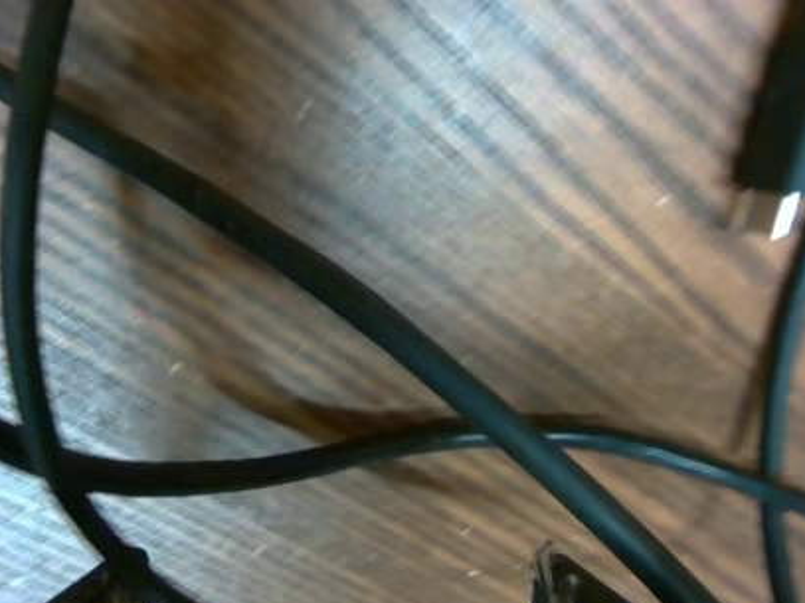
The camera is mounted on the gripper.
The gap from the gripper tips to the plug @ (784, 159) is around 3.6 inches.
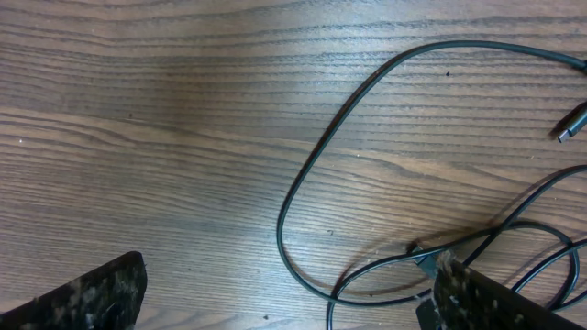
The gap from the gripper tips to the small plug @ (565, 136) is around 9.5 inches.
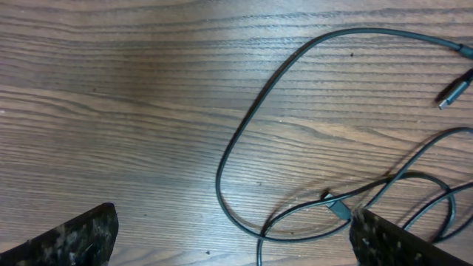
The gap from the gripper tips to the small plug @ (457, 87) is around 9.6 inches.
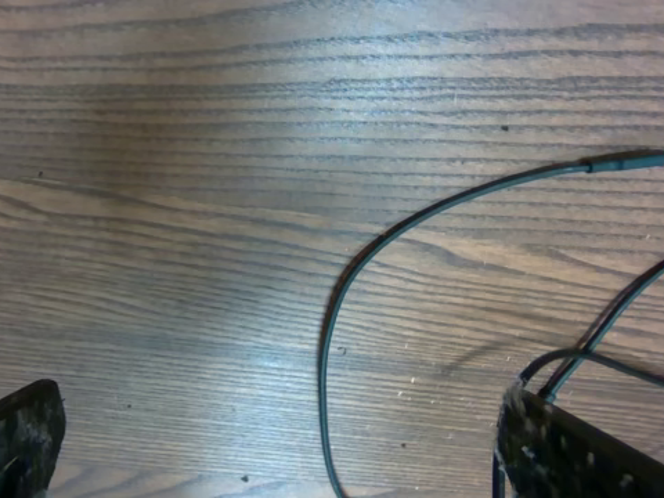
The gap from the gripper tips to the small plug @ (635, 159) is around 8.4 inches.
